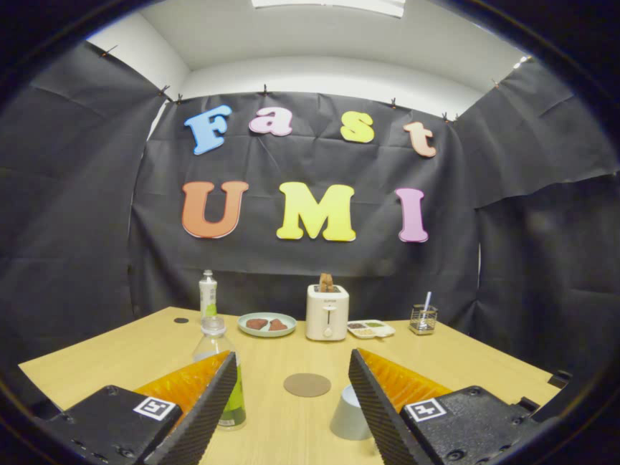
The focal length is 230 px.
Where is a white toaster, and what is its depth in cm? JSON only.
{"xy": [327, 312], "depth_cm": 65.4}
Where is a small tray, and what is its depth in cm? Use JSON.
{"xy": [370, 329], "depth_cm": 72.3}
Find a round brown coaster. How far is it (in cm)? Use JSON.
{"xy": [307, 385], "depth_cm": 39.1}
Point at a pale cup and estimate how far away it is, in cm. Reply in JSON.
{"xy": [350, 415], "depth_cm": 22.0}
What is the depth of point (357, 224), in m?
1.002
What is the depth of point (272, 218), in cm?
99.4
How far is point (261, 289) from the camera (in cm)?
96.4
